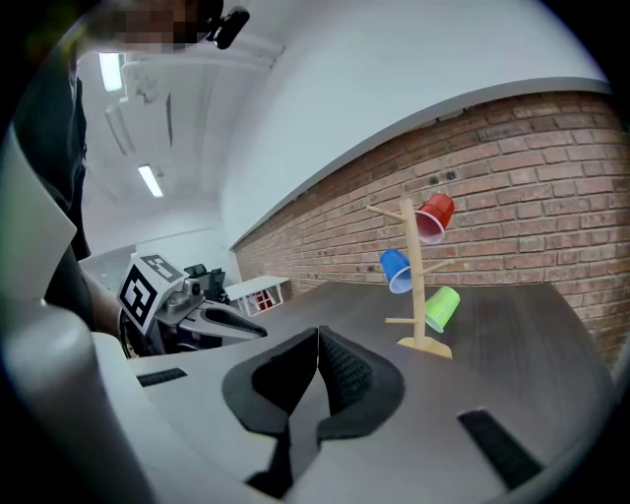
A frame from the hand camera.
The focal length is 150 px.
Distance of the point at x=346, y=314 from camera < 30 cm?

No.

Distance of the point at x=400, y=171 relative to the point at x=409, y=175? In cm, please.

Just about 4.9 cm.

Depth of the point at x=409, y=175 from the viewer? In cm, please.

It's 54.7 cm away.

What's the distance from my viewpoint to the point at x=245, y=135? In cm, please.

Close to 143.1 cm.

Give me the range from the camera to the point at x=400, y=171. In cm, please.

I'd estimate 57.3 cm.

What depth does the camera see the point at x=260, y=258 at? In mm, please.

Estimated at 2200 mm.

